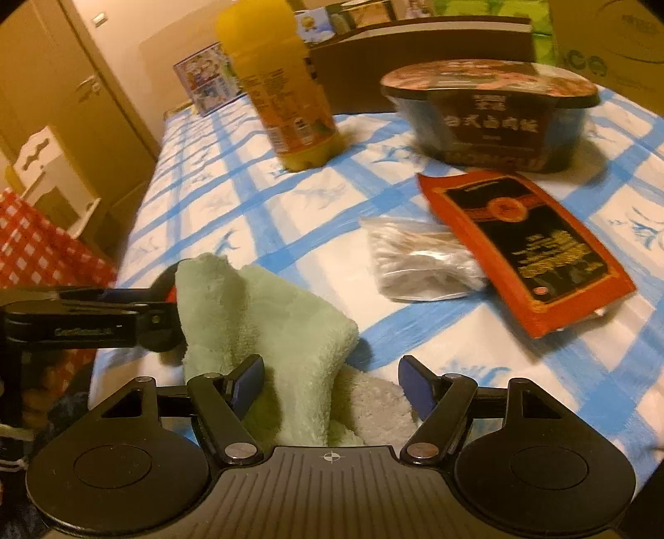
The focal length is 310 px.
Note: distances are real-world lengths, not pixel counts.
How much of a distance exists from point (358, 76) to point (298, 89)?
0.439 feet

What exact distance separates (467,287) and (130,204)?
6.836 ft

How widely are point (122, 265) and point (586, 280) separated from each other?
0.51 m

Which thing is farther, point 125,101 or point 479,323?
point 125,101

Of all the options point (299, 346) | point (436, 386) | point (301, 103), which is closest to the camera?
point (436, 386)

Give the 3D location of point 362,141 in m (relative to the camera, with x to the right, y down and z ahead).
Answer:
(0.040, -0.178, 0.352)

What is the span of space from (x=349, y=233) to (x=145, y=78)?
182.9 centimetres

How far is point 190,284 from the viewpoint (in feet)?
0.51

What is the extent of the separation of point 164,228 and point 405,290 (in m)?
0.35

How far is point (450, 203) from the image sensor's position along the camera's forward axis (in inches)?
8.26

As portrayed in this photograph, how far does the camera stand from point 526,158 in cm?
21.7

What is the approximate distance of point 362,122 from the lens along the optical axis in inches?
15.34

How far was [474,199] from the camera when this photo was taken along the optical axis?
0.21 meters

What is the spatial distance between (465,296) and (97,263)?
3.144 feet

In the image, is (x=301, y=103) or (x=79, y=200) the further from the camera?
(x=79, y=200)

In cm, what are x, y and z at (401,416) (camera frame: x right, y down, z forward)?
(3.6, 6.7, 14.6)

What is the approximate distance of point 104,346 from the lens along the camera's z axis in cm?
12.9

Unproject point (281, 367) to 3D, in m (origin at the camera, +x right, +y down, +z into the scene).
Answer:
(-0.022, 0.037, 0.137)

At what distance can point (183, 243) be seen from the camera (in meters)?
0.34

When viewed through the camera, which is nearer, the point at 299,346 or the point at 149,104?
the point at 299,346

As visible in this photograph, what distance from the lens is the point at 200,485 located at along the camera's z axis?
4.4 cm

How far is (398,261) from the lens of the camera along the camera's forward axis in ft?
0.62

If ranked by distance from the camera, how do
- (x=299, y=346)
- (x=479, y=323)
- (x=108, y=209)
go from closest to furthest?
(x=299, y=346)
(x=479, y=323)
(x=108, y=209)
